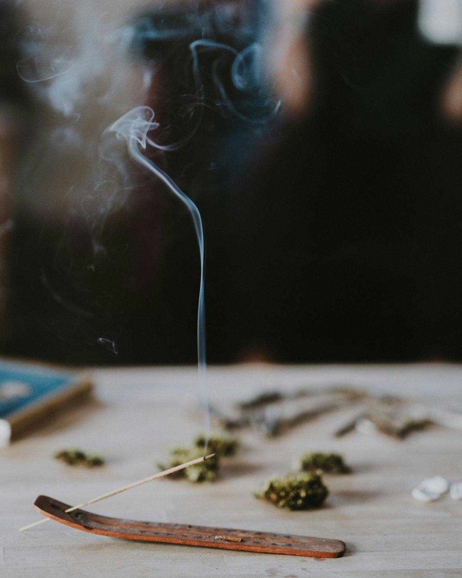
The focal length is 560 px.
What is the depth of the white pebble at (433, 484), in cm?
80.0
